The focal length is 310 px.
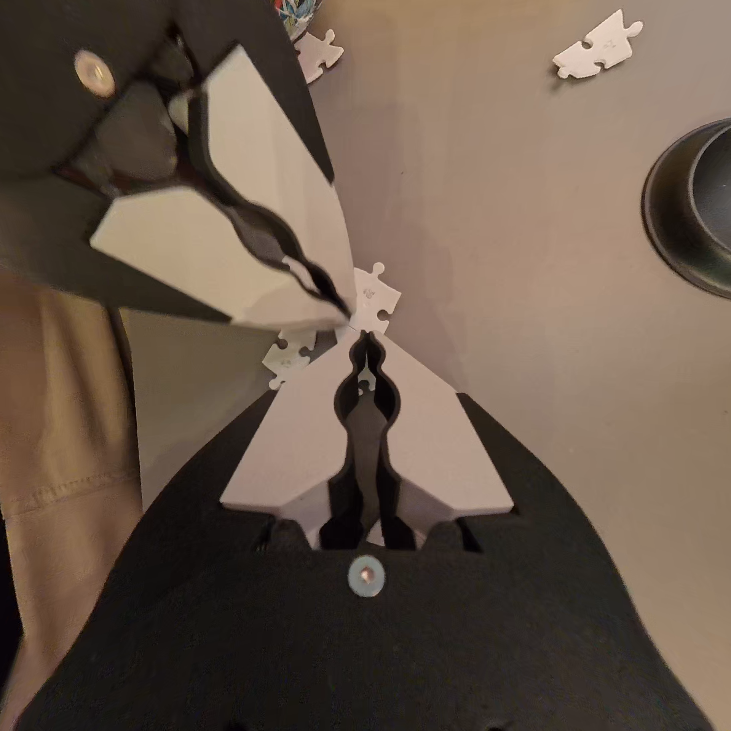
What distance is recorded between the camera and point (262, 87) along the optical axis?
83 mm

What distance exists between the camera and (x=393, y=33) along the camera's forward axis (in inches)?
7.01

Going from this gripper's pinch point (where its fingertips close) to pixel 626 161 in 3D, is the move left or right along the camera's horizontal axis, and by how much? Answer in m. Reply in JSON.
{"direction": "right", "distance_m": 0.129}

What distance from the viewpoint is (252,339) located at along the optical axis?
0.164 m

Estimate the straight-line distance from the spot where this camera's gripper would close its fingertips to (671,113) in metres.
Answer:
0.188

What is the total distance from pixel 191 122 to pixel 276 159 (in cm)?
2.3

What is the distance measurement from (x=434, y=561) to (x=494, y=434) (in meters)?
0.040

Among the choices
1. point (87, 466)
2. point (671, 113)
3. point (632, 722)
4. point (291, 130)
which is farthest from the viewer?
point (87, 466)

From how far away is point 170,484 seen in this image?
0.068 meters

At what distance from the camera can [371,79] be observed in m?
0.176

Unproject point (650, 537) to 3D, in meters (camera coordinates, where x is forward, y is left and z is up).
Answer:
(0.130, -0.121, -0.073)

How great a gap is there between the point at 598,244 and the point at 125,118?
189mm

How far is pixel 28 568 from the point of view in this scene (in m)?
0.161

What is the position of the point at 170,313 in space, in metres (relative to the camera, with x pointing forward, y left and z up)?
(0.092, 0.058, 0.016)

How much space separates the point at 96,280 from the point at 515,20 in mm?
245

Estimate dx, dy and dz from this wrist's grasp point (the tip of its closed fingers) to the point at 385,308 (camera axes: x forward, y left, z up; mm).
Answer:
(5, -10, 14)

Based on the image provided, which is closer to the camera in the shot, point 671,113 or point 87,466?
point 671,113

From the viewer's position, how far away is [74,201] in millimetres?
71

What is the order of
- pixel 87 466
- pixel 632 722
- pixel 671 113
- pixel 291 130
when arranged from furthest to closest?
pixel 87 466 → pixel 671 113 → pixel 291 130 → pixel 632 722

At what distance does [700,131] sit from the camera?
145 millimetres

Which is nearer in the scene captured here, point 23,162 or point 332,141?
point 23,162

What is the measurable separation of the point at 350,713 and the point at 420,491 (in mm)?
36

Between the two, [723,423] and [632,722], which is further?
[723,423]

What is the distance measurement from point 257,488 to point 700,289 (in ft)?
0.660

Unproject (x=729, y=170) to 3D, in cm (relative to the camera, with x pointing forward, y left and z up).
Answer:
(13.4, -15.8, 8.5)

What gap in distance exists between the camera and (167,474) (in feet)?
0.523

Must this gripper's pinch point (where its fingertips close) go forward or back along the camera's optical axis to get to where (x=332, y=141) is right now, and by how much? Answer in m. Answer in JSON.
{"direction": "forward", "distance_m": 0.022}
